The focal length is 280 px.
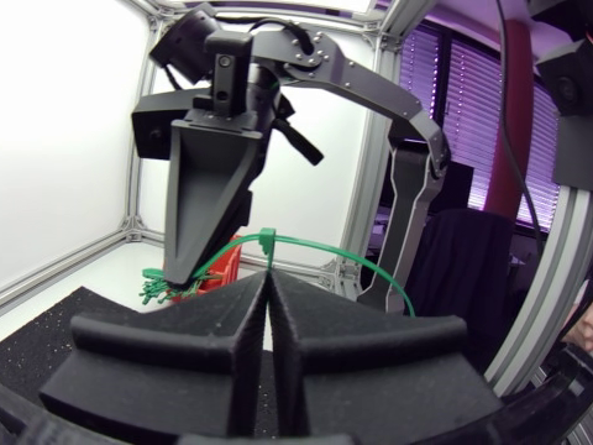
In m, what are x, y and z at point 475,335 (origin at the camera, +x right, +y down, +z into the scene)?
(0.772, 0.492, 0.954)

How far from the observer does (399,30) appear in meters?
0.583

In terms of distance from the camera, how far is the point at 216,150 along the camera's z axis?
0.139 metres

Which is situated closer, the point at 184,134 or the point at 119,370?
the point at 119,370

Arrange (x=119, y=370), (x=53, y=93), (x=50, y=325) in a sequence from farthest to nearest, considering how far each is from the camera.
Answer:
1. (x=53, y=93)
2. (x=50, y=325)
3. (x=119, y=370)

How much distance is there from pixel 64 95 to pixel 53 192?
0.235 meters

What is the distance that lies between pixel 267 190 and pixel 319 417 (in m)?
0.799

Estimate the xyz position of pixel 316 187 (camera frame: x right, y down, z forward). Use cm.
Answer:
(6.0, -10.1, 80.7)

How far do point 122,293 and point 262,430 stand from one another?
0.446m

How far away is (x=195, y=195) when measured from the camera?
13.6 centimetres

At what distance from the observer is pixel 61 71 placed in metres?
0.390

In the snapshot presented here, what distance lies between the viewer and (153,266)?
711 millimetres

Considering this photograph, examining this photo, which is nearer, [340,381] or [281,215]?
[340,381]

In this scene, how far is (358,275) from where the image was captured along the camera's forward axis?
0.813 metres

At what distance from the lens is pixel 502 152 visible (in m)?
1.748

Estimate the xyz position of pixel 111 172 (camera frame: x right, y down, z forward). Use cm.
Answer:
(-55.3, -14.4, 70.2)

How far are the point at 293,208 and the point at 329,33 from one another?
53.4cm

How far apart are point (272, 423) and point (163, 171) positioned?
0.769 m

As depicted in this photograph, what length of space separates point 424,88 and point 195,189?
2.699 m

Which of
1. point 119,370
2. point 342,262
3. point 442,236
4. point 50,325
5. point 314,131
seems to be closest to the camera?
point 119,370

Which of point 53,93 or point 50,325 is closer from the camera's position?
point 50,325

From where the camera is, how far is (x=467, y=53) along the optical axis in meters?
2.058

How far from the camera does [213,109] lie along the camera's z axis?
0.472 ft
